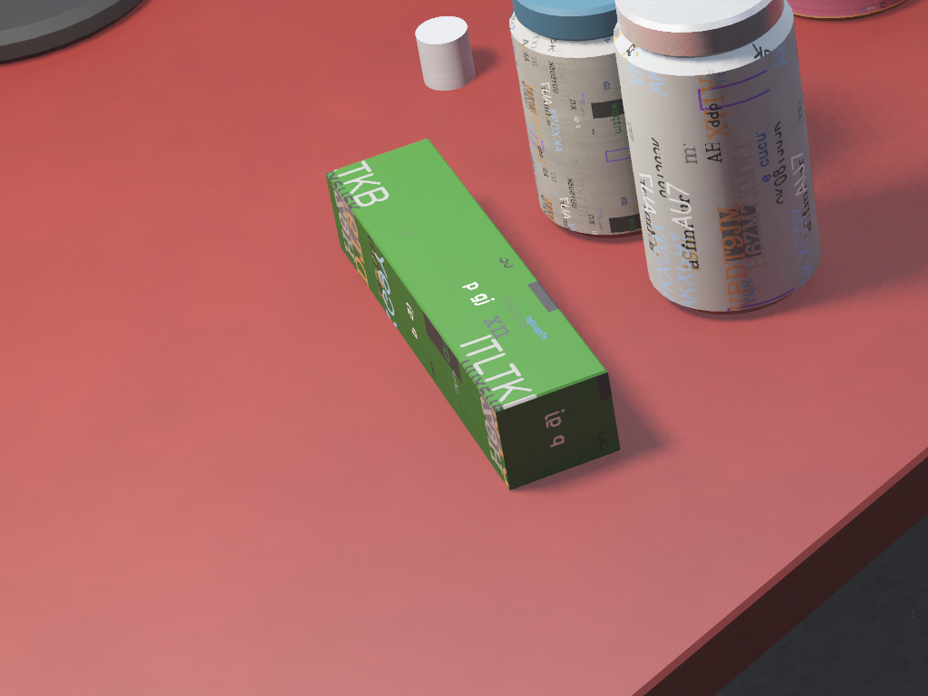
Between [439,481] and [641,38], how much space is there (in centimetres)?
19.0

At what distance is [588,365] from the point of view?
57.86 inches

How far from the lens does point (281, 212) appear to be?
1662 mm

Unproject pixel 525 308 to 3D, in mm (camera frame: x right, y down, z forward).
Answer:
(24, -16, 1507)

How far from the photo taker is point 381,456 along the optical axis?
4.951 ft

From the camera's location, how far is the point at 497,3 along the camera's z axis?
1.777m

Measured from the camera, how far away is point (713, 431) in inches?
58.65

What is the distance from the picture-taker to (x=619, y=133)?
5.149 feet

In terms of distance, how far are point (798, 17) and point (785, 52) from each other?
9.45 inches

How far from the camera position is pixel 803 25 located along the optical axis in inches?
67.73

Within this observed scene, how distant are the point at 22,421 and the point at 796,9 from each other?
40.9cm

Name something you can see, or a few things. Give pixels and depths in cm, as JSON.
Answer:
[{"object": "box", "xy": [474, 314], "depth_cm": 150.8}]

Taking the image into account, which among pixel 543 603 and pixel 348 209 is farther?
pixel 348 209

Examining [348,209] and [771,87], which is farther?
[348,209]

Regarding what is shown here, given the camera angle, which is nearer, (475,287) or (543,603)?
(543,603)

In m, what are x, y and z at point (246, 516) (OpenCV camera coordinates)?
(-0.085, 0.066, 1.491)

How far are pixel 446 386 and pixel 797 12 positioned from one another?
11.88 inches

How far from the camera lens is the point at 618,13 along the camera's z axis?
1.492 metres
